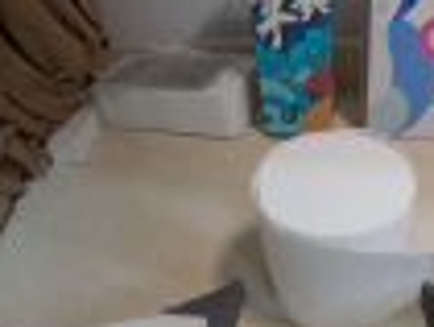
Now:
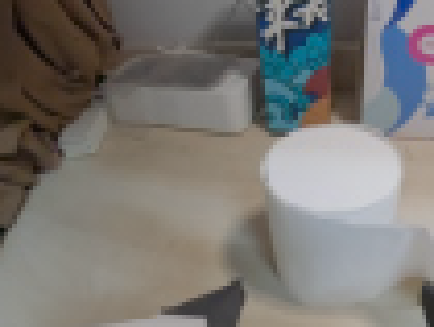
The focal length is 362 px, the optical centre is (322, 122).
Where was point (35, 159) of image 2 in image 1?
[22, 166]
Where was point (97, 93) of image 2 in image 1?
[86, 96]
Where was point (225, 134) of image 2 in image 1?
[220, 138]
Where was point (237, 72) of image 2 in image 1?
[232, 71]
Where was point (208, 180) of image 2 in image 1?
[201, 188]
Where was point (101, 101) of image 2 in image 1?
[90, 104]
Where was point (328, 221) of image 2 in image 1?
[330, 248]
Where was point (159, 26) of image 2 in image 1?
[152, 24]
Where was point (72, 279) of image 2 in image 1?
[58, 296]
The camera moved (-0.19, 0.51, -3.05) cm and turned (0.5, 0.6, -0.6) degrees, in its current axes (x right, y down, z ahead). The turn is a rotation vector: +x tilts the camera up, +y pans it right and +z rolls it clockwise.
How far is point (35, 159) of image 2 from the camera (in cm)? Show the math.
Same point in image 1: (22, 166)
Lens distortion: too large to triangulate
Depth by eye ≈ 32.2 cm
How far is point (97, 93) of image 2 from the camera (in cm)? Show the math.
Same point in image 1: (86, 96)
Lens distortion: too large to triangulate
Depth by eye ≈ 40.8 cm
